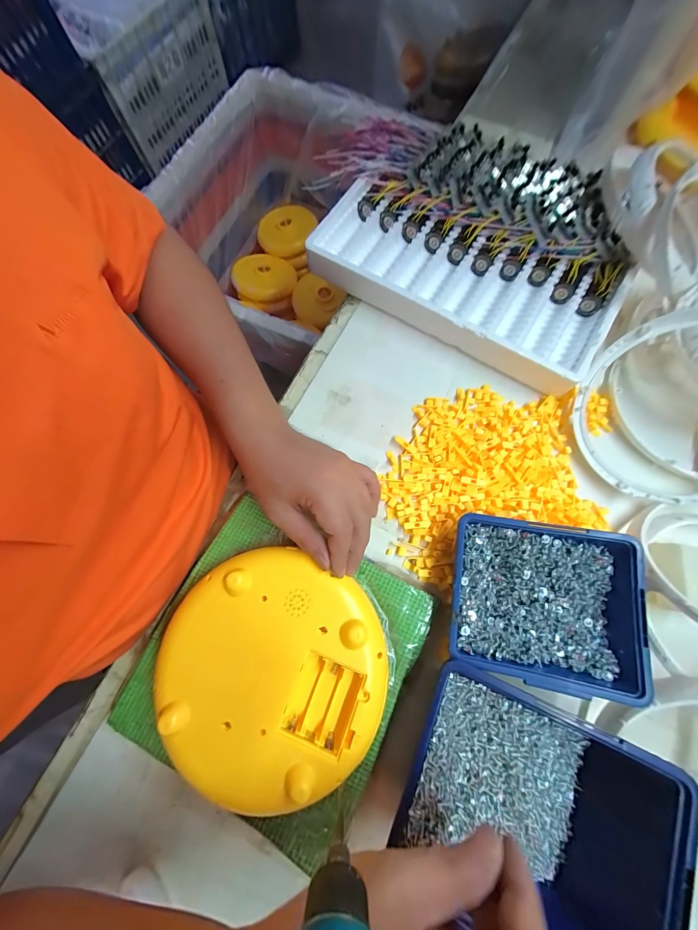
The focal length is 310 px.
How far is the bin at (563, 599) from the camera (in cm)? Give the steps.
Edge pixels: (451, 610), (646, 611)
True span: about 16.6 cm
Span in the image = sqrt((646 - 451)^2 + (611 - 610)^2) = 195 px
Distance from the camera = focal length * true span / span in the image = 310 * 16.6 / 195 = 26.4 cm
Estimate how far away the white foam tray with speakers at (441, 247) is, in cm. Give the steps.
Edge pixels: (315, 159), (610, 328)
True span: about 41.2 cm
Span in the image = sqrt((610 - 315)^2 + (328 - 159)^2) = 340 px
Distance from the camera = focal length * true span / span in the image = 310 * 41.2 / 340 = 37.6 cm
